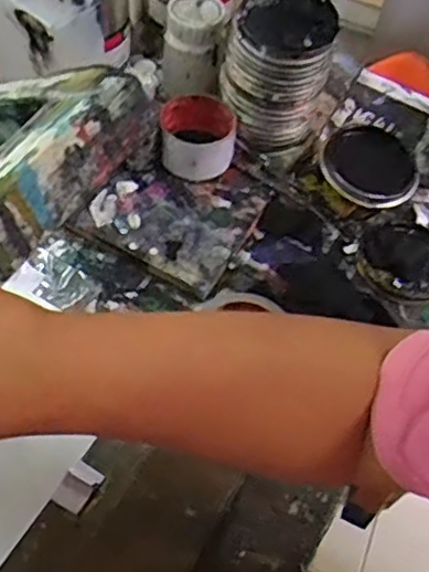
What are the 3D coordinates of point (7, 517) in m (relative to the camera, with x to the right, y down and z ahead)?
(-0.169, 0.188, 0.542)

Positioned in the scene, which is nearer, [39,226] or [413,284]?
[39,226]

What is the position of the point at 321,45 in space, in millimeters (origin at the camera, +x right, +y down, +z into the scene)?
(103, -230, 684)

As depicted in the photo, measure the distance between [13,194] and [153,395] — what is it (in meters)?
0.113

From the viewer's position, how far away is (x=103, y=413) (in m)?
0.293

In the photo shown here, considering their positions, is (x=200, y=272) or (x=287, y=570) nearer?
(x=287, y=570)

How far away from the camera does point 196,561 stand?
0.545 m

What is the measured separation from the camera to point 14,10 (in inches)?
22.96

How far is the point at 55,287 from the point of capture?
26.65 inches

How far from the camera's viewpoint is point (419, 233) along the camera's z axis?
0.758 metres

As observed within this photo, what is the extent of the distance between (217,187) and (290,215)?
83mm

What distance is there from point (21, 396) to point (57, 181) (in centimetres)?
11.6

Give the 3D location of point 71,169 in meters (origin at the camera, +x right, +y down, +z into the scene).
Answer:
(-0.071, -0.057, 0.343)

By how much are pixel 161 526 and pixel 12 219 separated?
33.2 cm

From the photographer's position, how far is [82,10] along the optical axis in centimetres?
58.5

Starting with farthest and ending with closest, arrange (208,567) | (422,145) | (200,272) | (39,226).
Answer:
(422,145), (200,272), (208,567), (39,226)

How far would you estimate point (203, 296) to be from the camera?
675 millimetres

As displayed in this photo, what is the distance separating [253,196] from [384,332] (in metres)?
0.356

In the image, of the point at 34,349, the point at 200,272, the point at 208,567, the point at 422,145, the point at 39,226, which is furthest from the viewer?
the point at 422,145

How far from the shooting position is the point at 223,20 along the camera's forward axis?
29.85 inches

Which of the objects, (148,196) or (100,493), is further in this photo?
(148,196)

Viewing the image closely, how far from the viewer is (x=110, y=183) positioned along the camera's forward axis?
2.416ft

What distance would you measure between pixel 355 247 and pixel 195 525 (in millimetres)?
334
